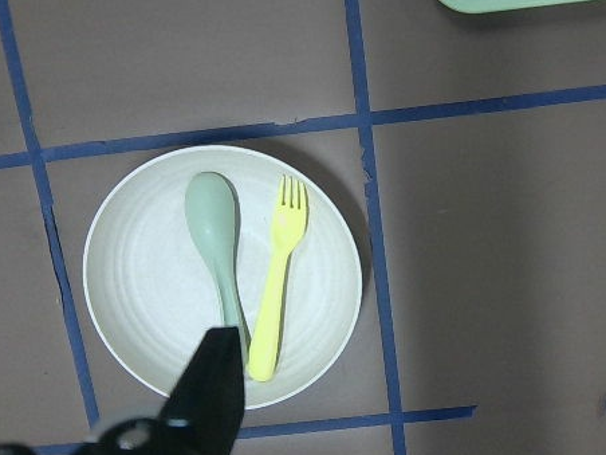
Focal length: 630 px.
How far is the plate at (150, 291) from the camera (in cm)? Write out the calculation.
Real span ~ 19.5 cm
Edge pixels: (85, 253), (359, 295)
Apparent span = sqrt((359 - 85)**2 + (295 - 253)**2) = 277 px
Depth = focal length * real span / apparent span = 630 * 19.5 / 277 = 44.4 cm
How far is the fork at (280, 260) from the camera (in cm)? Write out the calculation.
Real span ~ 15.4 cm
Edge pixels: (254, 379), (298, 180)
Apparent span = sqrt((298 - 254)**2 + (379 - 180)**2) = 204 px
Depth = focal length * real span / apparent span = 630 * 15.4 / 204 = 47.6 cm
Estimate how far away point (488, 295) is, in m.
0.471
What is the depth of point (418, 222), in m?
0.459
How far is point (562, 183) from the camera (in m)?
0.451
